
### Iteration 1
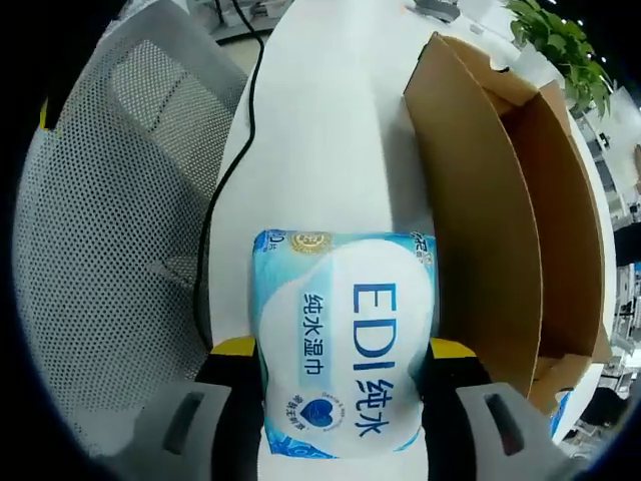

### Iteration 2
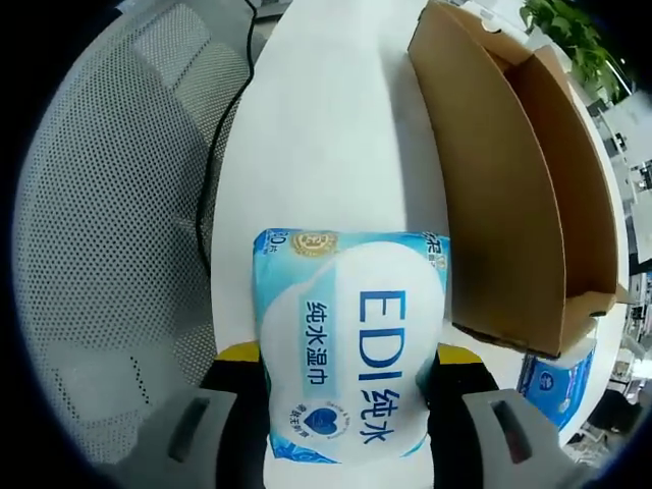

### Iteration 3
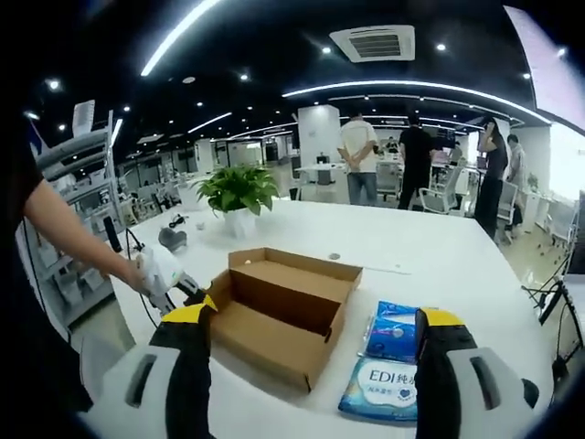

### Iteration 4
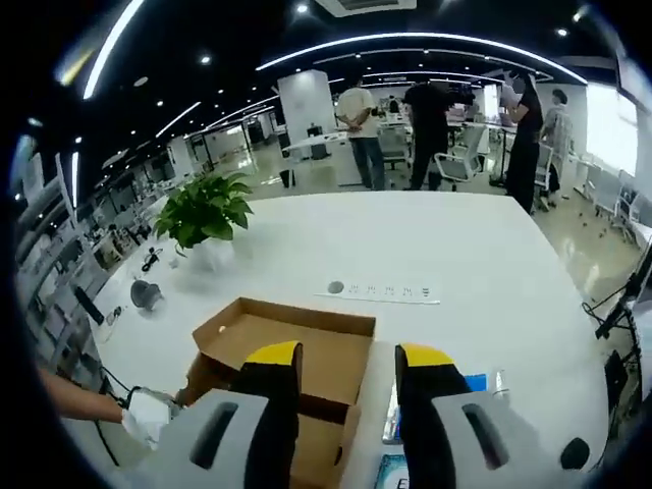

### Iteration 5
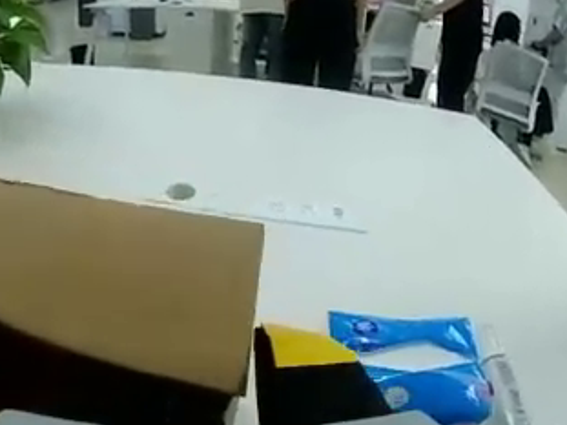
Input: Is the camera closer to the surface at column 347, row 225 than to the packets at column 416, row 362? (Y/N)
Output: N
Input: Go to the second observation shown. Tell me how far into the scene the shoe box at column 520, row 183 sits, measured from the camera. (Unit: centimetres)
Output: Roughly 7.1 cm
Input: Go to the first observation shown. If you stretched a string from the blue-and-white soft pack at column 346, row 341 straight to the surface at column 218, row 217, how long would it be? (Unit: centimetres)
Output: Roughly 12.4 cm
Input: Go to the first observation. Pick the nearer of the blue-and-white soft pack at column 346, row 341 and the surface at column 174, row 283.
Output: The blue-and-white soft pack at column 346, row 341
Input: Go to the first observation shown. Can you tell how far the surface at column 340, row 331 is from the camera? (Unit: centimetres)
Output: Roughly 7.4 cm
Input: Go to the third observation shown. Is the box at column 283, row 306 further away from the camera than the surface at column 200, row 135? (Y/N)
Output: N
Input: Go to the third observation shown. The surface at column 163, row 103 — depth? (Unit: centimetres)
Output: Roughly 264.6 cm
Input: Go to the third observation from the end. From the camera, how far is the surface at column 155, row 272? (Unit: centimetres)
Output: Roughly 20.3 cm
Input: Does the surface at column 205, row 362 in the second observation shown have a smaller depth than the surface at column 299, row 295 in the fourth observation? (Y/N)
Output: Y
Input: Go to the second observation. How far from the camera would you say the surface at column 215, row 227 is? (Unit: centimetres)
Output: Roughly 13.0 cm
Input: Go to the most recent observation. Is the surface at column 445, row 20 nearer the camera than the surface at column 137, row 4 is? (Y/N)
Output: Y
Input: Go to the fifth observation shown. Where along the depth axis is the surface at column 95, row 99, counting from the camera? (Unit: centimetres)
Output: Roughly 73.7 cm
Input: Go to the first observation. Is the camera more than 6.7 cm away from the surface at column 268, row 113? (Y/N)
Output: Y
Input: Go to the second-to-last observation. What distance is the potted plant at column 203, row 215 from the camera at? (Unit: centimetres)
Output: Roughly 53.1 cm
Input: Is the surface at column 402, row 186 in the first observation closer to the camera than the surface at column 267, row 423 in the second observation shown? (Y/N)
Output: N
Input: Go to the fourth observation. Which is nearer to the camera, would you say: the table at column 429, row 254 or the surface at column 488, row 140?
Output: The table at column 429, row 254
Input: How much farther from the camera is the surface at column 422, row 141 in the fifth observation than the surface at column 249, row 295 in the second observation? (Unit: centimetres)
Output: 64.2 cm
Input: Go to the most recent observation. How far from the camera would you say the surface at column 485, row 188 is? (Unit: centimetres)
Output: Roughly 63.4 cm
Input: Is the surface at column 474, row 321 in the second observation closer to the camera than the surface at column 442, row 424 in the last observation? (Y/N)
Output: Y
